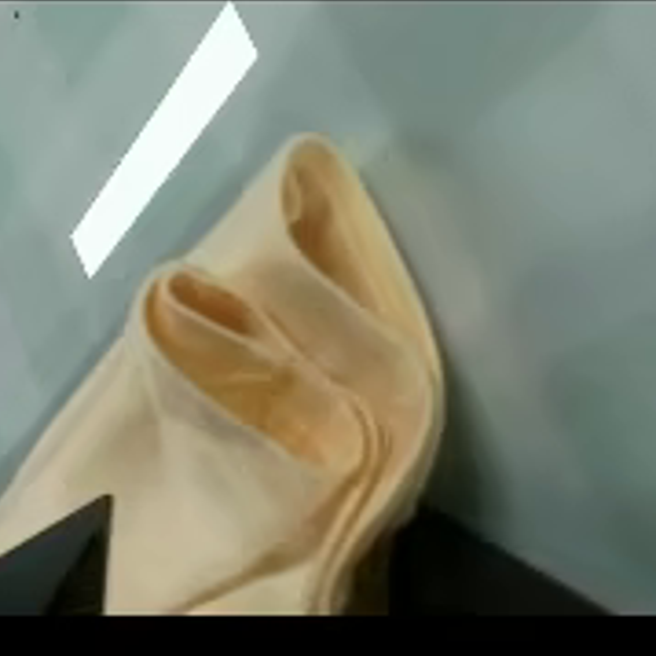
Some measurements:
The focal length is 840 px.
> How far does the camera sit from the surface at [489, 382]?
Maybe 0.152 meters.
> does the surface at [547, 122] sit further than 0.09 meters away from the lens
Yes
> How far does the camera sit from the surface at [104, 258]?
0.221 meters or so.
